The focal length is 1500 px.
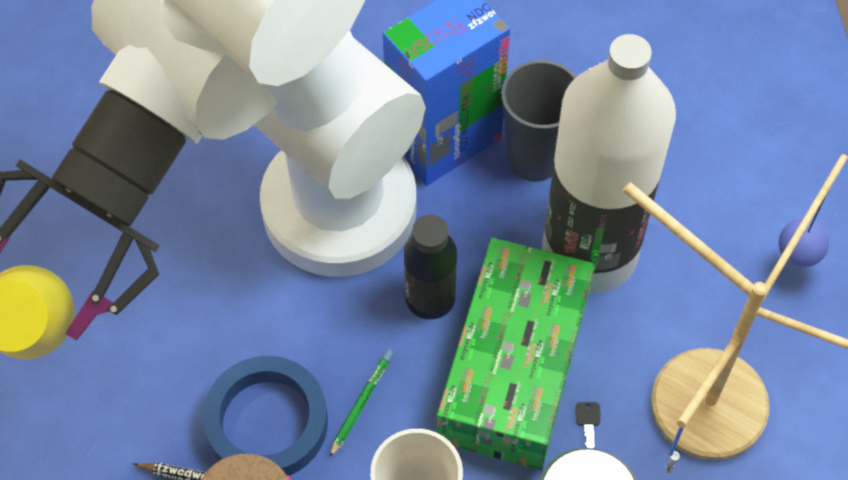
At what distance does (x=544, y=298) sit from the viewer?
1.271 m

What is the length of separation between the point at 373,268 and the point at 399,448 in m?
0.207

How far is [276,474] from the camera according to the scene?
113.6 cm

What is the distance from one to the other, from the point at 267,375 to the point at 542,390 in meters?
0.240

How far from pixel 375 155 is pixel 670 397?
0.329 m

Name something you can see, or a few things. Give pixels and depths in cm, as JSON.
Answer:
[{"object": "cup", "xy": [538, 106], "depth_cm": 137.9}]

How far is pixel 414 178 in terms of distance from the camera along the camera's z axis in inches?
55.12

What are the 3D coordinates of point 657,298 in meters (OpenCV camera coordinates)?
(0.209, 0.052, 1.340)

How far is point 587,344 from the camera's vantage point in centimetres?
131.9

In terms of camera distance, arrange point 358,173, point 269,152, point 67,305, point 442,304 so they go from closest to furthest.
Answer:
point 67,305, point 358,173, point 442,304, point 269,152

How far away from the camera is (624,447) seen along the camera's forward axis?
1274 millimetres

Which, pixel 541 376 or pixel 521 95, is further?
pixel 521 95

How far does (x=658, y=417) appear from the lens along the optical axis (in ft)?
4.177

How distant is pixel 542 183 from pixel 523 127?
0.106 meters

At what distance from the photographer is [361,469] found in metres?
1.266

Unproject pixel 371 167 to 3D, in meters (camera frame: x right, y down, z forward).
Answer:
(-0.043, -0.059, 1.224)

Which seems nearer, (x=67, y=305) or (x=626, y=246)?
(x=67, y=305)

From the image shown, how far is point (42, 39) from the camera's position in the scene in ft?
4.844
